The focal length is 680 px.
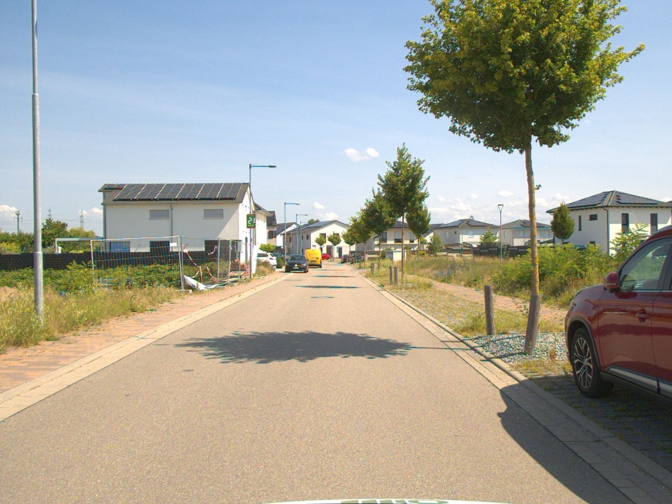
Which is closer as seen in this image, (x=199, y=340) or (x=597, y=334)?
(x=597, y=334)

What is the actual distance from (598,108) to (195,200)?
50441mm

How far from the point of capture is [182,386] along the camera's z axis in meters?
7.60

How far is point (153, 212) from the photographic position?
57.3 m

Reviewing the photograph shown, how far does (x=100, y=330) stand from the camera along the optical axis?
40.3ft

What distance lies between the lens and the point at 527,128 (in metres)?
10.0

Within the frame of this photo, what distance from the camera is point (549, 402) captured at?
269 inches

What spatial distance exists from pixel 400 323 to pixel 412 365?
548 cm

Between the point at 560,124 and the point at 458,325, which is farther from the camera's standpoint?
the point at 458,325

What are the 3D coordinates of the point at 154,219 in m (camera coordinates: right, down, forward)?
(-15.16, -2.60, 57.28)

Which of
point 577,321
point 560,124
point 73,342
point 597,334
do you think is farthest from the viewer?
point 73,342

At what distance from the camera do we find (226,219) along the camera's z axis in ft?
188

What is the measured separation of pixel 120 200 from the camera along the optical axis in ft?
189

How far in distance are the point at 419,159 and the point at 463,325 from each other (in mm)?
19134

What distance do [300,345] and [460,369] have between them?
2.98m

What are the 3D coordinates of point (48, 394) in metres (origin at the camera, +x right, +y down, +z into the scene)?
(-3.00, 1.42, 7.19)

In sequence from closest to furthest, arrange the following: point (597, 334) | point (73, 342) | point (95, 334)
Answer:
1. point (597, 334)
2. point (73, 342)
3. point (95, 334)

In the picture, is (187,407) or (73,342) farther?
(73,342)

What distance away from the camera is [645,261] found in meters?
6.00

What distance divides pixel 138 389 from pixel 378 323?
7.57m

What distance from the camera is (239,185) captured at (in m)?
60.8

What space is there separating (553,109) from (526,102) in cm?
52

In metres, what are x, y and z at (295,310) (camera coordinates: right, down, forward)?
(-1.04, 1.44, 17.63)
